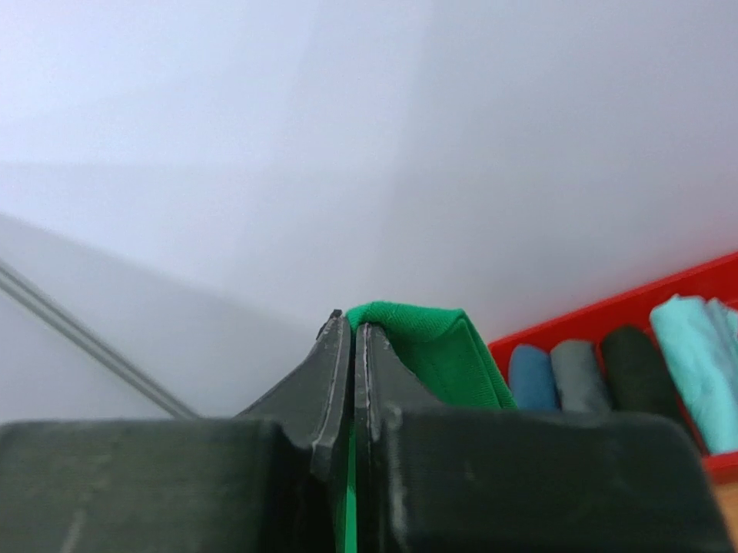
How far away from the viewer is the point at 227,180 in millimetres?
739

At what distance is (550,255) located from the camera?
0.77 metres

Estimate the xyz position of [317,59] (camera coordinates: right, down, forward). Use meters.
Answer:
(-0.066, -0.275, 0.623)

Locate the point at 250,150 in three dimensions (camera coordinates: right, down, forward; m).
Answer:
(-0.171, -0.182, 0.706)

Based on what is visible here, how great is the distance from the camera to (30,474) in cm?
3.1

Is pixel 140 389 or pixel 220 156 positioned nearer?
pixel 220 156

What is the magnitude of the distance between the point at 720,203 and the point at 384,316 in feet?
2.43

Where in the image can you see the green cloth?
[438, 346]

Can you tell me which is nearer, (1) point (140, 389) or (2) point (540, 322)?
(2) point (540, 322)

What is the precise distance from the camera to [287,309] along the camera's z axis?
0.89 meters

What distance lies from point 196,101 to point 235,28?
116 millimetres

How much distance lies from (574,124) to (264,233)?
1.557 feet

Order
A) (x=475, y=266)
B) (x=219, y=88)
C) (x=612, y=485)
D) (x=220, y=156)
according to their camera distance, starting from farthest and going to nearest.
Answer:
(x=475, y=266), (x=220, y=156), (x=219, y=88), (x=612, y=485)

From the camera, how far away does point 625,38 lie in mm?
581

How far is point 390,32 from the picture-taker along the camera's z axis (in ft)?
1.96

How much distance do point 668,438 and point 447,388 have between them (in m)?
0.13

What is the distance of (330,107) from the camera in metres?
0.66

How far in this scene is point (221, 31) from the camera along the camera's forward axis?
61.1 centimetres
